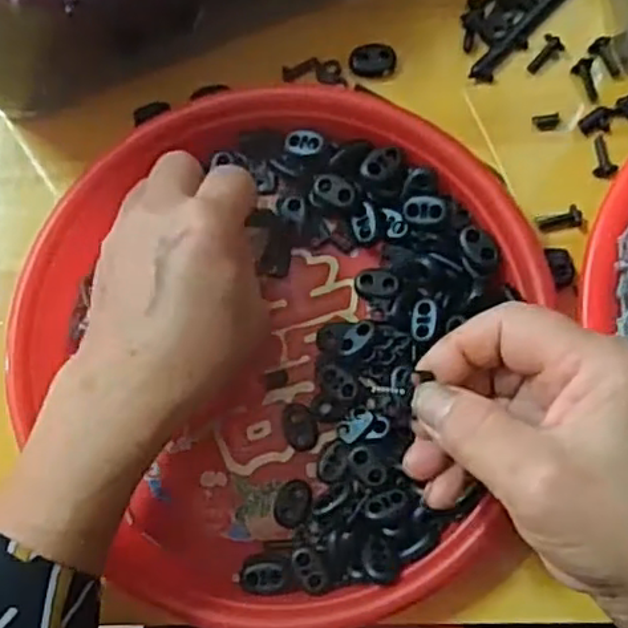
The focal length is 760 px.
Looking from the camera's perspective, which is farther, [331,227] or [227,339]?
[331,227]

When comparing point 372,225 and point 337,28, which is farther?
point 337,28

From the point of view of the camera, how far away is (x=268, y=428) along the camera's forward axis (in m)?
0.351

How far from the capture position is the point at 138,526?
34.2cm

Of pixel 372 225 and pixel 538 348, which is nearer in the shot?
pixel 538 348

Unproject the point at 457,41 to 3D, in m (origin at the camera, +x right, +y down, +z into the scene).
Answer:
(0.067, -0.127, 0.383)

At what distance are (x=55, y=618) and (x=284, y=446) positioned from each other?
12.7 cm

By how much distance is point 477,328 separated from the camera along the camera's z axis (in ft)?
0.858

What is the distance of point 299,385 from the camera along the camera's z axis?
1.160ft

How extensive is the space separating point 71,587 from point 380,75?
270 millimetres

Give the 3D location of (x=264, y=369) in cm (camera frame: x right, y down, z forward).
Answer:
(-2.3, 2.7, 35.6)

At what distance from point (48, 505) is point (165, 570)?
84mm

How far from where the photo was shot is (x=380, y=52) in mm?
380

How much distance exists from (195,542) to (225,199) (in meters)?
0.156

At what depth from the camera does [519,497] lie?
0.230m

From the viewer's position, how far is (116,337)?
0.287 m

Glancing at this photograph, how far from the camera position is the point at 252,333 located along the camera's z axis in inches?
12.43

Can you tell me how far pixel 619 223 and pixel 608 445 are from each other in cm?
14.1

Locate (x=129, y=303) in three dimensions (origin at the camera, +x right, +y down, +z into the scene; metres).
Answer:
(-0.070, -0.003, 0.289)

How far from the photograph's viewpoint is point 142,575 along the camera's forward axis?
1.077 ft

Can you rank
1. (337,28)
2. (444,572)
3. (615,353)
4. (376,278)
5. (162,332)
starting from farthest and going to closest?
(337,28) > (376,278) > (444,572) > (162,332) > (615,353)

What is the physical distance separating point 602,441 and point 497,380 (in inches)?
2.23

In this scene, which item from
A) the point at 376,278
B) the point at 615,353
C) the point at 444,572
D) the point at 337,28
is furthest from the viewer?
the point at 337,28
